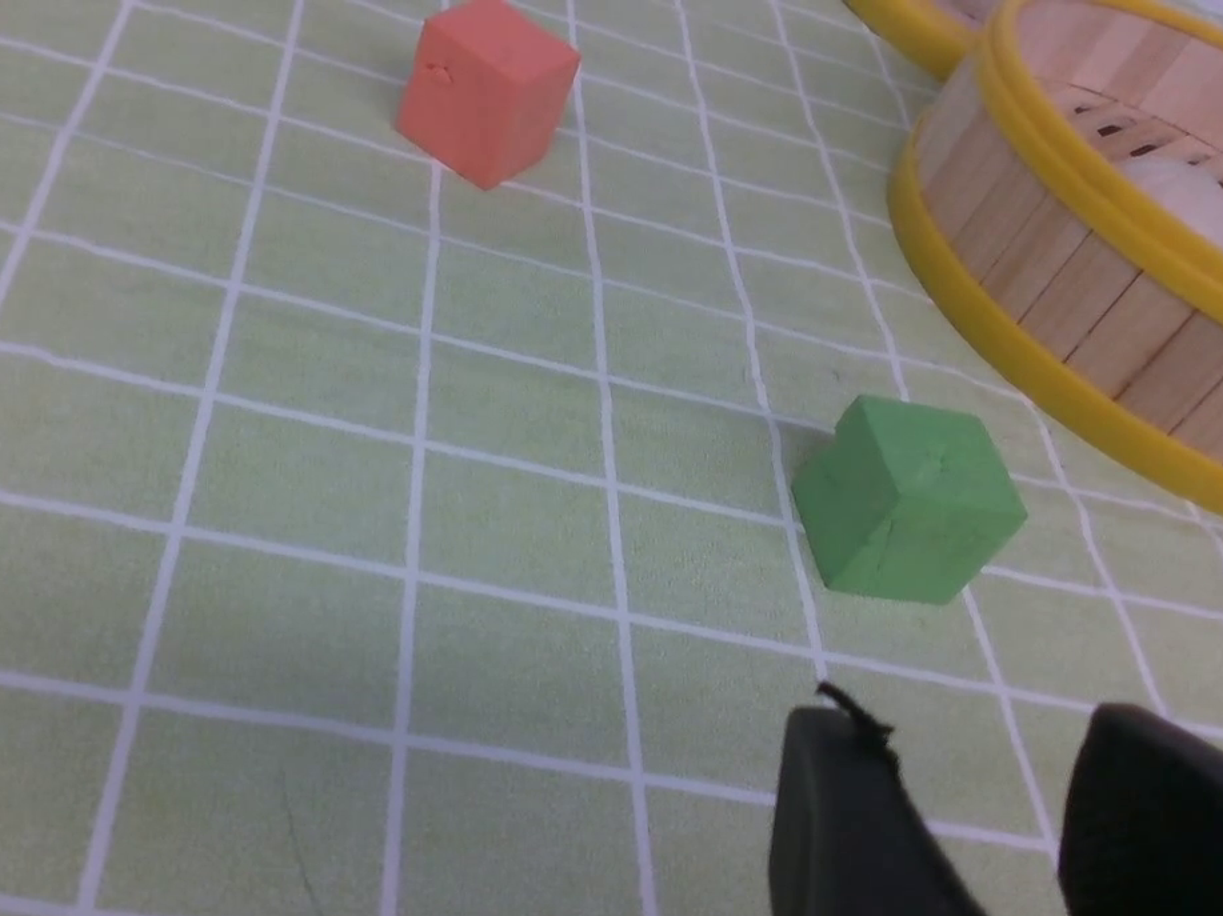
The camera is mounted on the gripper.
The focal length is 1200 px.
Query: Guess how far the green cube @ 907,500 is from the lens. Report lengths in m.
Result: About 0.274 meters.
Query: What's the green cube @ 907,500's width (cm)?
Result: Looks like 5.6 centimeters.
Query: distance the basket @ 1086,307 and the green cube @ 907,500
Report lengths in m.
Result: I'd say 0.131 meters.
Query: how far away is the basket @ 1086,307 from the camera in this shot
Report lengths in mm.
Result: It's roughly 359 millimeters from the lens.
